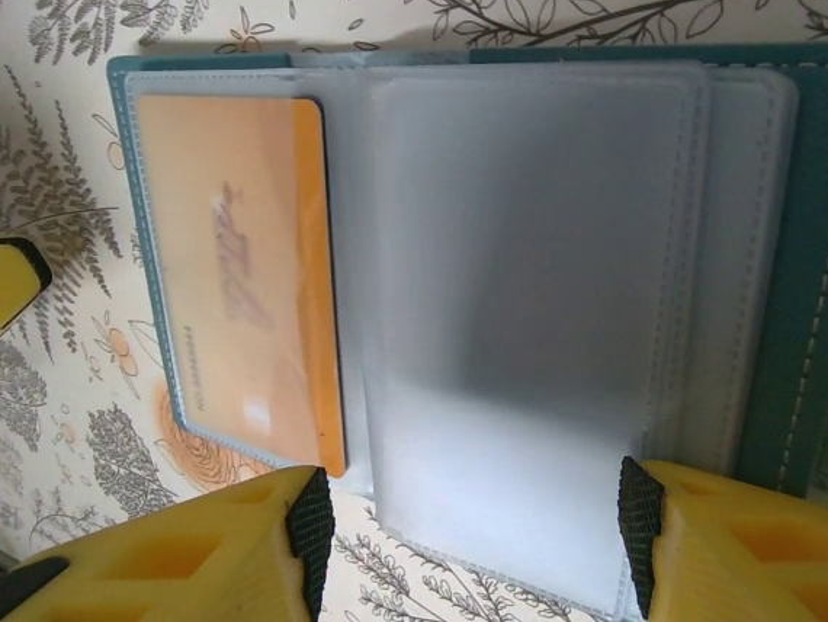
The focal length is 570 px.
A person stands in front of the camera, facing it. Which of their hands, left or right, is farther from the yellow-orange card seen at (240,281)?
left

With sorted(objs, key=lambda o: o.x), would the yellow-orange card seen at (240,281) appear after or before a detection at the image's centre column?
before

